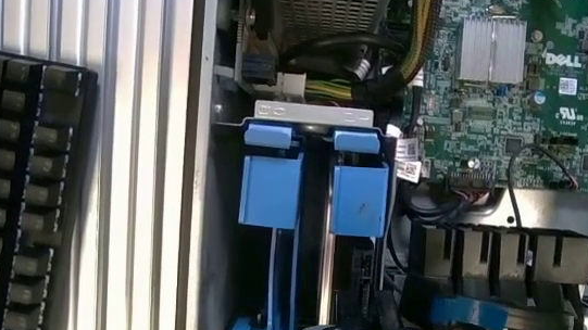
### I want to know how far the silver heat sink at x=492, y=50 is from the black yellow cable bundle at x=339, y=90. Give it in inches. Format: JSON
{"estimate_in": 5.1}

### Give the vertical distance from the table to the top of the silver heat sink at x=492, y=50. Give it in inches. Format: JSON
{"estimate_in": 1.0}

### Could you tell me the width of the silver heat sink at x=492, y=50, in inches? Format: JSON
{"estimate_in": 1.7}

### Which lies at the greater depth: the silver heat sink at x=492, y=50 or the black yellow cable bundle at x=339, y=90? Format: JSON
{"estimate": "silver heat sink"}

